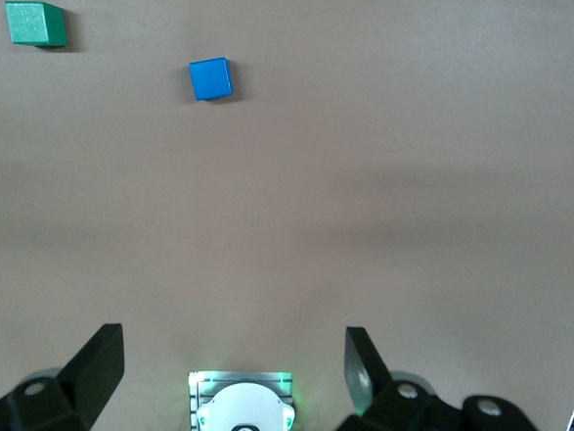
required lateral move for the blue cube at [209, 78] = left
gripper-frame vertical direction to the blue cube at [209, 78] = up
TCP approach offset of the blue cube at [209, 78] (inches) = 14.4
